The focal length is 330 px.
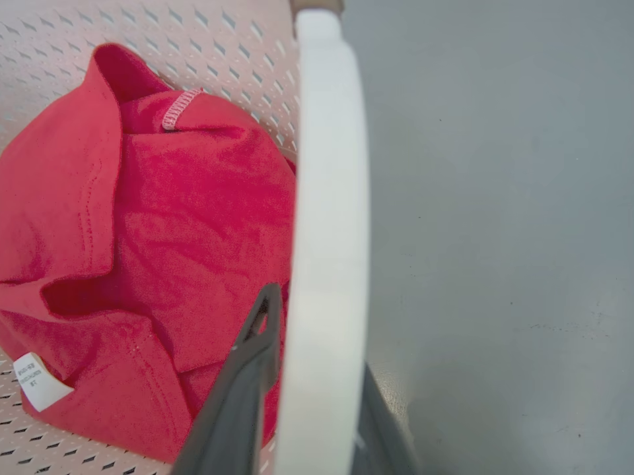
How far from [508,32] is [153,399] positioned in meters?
0.358

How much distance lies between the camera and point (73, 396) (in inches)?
5.15

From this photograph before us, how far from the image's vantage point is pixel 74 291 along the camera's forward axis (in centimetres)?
12.9

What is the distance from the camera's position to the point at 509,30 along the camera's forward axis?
0.892ft

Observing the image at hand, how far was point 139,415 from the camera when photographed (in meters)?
0.128

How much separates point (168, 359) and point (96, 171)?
85 mm

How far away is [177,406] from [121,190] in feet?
0.307

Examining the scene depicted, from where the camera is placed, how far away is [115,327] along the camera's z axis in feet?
0.418

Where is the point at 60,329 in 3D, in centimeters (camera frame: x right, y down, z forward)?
(-10.9, 4.0, 12.6)

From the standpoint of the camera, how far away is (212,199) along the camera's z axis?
133 millimetres

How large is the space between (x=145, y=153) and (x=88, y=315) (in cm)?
7.2

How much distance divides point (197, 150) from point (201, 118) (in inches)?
0.54

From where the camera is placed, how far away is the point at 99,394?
5.11 inches

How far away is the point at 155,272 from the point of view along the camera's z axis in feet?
0.438

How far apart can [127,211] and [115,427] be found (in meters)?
0.094

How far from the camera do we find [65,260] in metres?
0.126

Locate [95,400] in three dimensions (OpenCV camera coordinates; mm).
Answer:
(-96, 71, 130)

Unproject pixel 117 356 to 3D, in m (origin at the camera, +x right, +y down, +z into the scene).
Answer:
(-0.085, 0.051, 0.129)
